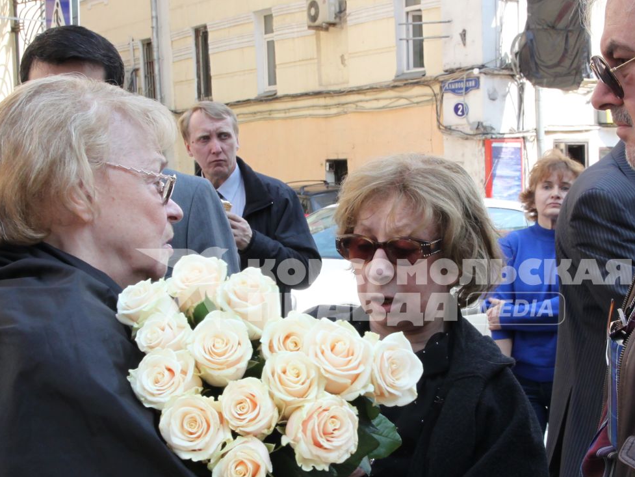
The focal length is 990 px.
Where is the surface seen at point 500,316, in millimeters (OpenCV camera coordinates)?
(900, 382, 4797)

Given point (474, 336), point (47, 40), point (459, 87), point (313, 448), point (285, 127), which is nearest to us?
point (313, 448)

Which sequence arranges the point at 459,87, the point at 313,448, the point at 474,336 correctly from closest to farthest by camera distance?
the point at 313,448 < the point at 474,336 < the point at 459,87

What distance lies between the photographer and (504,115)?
1749cm

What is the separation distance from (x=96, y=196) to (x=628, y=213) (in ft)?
7.37

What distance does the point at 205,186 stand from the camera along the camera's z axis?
3.36m

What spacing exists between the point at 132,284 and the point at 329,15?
18415 millimetres

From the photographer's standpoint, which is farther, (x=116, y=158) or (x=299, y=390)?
(x=116, y=158)

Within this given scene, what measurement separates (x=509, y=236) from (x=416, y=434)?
3.19m

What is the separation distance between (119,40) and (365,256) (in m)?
25.1

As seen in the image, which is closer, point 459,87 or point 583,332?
point 583,332

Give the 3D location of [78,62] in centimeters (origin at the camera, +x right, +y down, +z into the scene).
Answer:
(-83, -61, 357)

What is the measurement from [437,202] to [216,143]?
2.52 metres

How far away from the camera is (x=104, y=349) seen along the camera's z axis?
168 cm

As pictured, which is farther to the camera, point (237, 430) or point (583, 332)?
point (583, 332)

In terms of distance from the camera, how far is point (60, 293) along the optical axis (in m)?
1.72

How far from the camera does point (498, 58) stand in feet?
56.7

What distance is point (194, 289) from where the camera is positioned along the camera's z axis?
1.83 metres

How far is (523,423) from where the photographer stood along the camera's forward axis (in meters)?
2.21

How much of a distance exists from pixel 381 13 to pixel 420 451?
1753 centimetres

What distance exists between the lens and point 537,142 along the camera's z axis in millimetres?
17567

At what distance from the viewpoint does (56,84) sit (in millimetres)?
2029

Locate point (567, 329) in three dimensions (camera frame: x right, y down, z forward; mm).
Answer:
(984, 357, 3827)
